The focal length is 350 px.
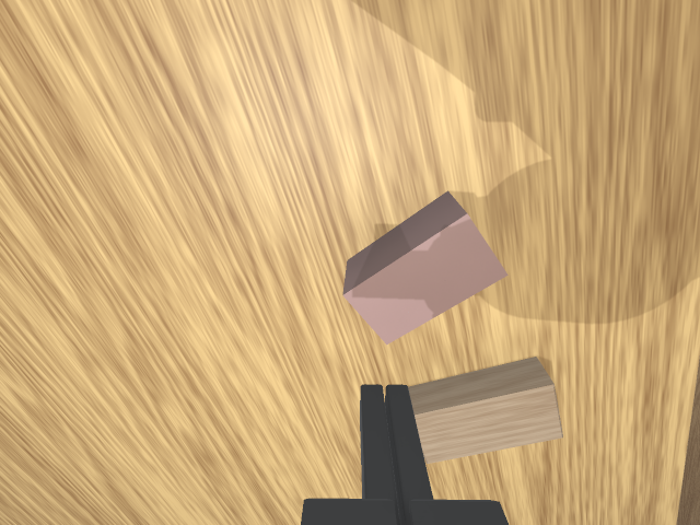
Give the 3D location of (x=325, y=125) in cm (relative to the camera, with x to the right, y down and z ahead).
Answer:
(-1.3, -7.2, 18.3)

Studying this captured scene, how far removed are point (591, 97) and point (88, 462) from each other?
0.459 m

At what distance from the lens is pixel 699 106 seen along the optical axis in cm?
17.1

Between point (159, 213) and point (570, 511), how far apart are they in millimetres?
409

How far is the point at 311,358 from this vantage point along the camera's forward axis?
0.818 ft

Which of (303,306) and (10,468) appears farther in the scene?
(10,468)

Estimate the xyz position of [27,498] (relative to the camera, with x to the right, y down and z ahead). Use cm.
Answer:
(-31.3, 22.9, 34.0)

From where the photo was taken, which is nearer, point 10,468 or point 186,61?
point 186,61

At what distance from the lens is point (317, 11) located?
0.162 meters

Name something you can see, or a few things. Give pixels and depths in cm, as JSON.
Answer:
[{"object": "block", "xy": [420, 269], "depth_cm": 16.9}]

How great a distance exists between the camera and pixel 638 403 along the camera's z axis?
0.830 feet

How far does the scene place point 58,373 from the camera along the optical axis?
26.7cm

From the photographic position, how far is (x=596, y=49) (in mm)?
163

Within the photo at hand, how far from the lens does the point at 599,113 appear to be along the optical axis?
17.4cm

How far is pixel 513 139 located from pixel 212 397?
0.270 meters

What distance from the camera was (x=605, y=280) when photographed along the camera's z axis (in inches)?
8.38

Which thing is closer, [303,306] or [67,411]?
[303,306]

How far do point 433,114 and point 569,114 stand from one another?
0.221 ft
